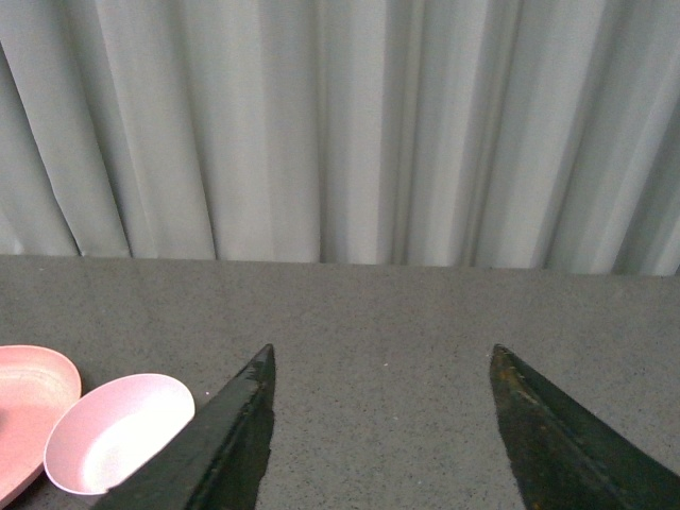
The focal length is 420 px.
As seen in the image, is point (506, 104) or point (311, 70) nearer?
point (311, 70)

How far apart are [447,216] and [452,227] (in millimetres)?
22

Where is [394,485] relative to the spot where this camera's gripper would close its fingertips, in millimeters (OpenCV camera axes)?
(40, 179, 275)

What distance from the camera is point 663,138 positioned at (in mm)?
592

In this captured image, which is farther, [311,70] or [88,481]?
[311,70]

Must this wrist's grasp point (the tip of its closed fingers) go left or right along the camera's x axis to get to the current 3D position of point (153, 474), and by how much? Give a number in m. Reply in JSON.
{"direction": "left", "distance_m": 0.036}

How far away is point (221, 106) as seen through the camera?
58.9 centimetres

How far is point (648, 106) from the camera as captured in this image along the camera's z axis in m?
0.570

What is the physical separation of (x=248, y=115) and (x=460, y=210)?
13.87 inches

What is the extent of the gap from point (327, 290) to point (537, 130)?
0.384m

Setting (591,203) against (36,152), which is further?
(591,203)

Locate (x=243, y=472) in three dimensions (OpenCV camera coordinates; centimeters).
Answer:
(-1.8, 3.9, 7.6)

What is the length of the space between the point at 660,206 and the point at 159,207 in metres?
0.781

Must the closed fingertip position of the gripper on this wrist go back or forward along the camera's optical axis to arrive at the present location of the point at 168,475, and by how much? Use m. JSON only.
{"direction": "back", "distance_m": 0.039}

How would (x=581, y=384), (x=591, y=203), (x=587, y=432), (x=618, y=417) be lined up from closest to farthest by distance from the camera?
(x=587, y=432), (x=618, y=417), (x=581, y=384), (x=591, y=203)

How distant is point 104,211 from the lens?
65.6 centimetres

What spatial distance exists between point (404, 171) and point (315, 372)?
349mm

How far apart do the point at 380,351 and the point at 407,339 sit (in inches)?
1.68

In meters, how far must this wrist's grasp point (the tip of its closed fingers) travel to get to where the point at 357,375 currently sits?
0.403

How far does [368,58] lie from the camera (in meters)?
0.554

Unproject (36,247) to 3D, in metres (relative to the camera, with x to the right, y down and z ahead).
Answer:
(-0.511, -0.022, 0.704)

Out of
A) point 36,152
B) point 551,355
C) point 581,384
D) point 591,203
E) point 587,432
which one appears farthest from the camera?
point 591,203

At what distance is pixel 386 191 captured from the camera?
659mm

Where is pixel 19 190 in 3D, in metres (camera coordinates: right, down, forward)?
(-0.490, -0.106, 0.640)

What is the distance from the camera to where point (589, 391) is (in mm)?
472

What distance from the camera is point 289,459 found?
0.396 meters

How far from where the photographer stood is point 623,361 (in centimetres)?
51.4
